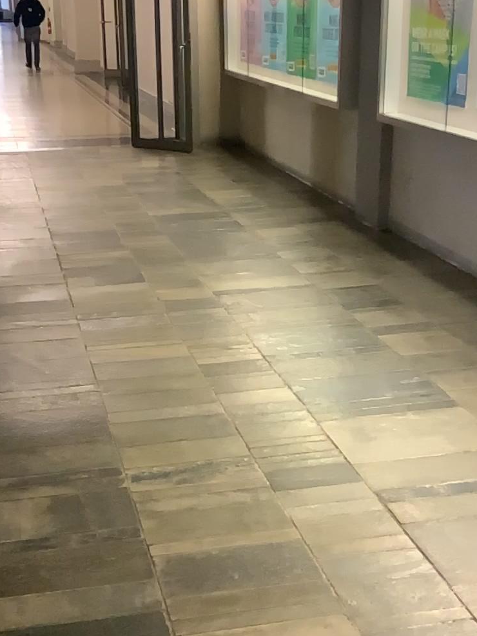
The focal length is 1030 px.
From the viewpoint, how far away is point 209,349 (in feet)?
15.1

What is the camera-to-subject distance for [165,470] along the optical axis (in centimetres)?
345

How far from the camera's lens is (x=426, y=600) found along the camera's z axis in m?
2.67

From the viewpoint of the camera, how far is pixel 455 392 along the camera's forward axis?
409cm

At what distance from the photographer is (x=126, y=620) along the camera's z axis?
2605 millimetres

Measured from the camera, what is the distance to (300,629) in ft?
8.39

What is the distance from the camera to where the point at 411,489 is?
3297mm

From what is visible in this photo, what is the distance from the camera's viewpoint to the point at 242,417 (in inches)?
153
